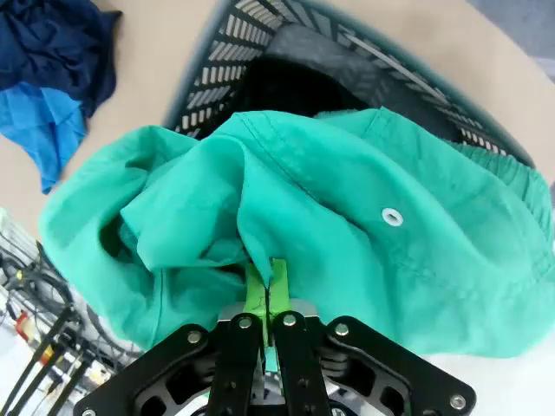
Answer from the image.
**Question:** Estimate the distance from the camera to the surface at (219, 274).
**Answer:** 130 mm

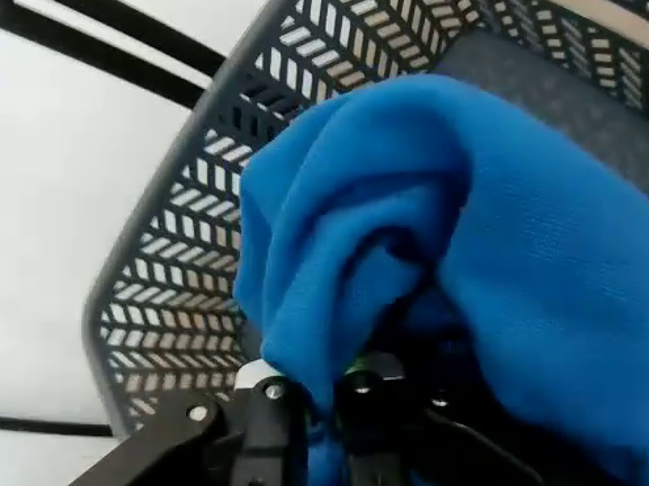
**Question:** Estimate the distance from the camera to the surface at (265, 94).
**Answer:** 244 mm

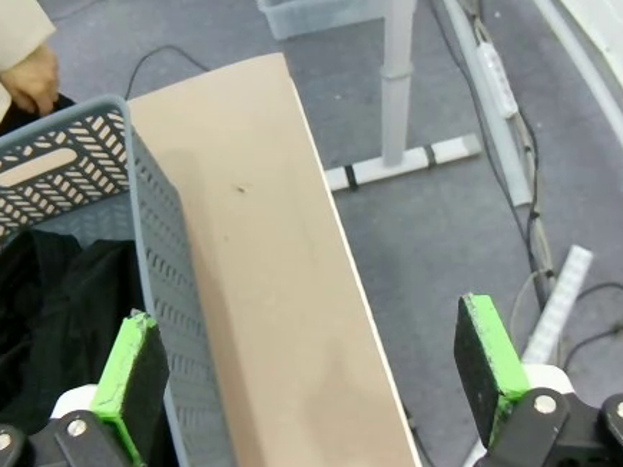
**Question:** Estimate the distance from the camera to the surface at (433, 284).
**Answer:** 1312 mm

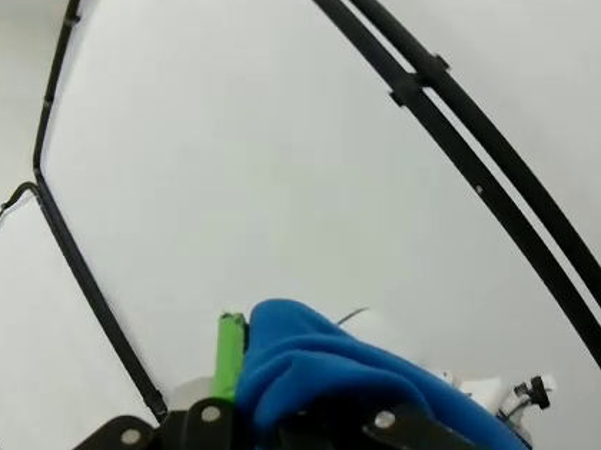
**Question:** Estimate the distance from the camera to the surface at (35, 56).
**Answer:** 3512 mm

